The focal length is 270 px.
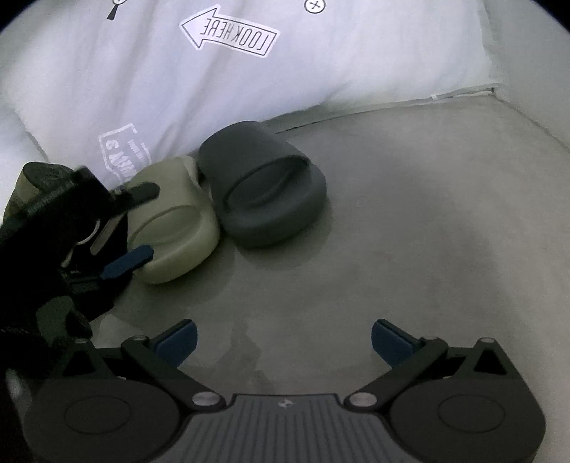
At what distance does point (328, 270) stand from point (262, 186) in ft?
0.31

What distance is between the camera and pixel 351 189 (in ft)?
0.83

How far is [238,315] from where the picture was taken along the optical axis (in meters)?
0.20

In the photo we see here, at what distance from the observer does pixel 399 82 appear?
32.2 cm

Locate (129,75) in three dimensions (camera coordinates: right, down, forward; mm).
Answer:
(-232, -261, 264)

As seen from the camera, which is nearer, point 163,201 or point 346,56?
point 163,201

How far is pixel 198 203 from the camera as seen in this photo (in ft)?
0.79

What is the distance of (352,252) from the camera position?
0.684 feet

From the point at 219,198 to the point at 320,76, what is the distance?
24.5 centimetres

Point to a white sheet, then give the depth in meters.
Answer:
[320,71], 0.310 meters

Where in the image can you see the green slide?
[178, 228]

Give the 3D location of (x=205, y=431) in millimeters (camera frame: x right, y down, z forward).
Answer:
(-17, 36, 44)

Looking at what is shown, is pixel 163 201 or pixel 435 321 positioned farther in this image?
pixel 163 201

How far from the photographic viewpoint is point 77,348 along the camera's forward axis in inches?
2.57

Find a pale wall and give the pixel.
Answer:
(535, 71)

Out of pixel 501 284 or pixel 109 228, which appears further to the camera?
pixel 109 228

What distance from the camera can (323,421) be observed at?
0.159 ft

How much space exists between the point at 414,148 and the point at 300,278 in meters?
0.21

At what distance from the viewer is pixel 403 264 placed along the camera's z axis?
0.618 feet

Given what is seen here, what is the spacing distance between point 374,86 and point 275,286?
33.7 centimetres
